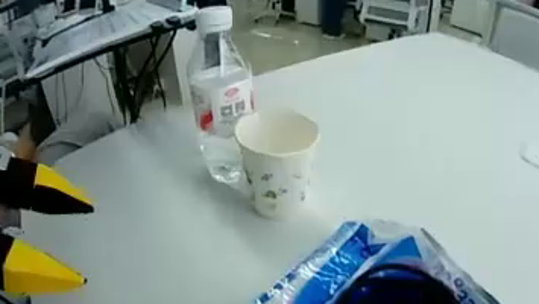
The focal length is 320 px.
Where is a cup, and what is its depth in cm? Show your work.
Position in the image: (278, 140)
Edge pixels: (277, 111), (277, 218)
Size in the image = 218 - 111 = 107 px
Actual size: about 9.7 cm
Distance = focal length * actual size / size in the image = 320 * 9.7 / 107 = 29.0 cm
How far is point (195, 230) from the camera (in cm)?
28.8
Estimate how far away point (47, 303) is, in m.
0.217
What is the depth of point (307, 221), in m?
0.295
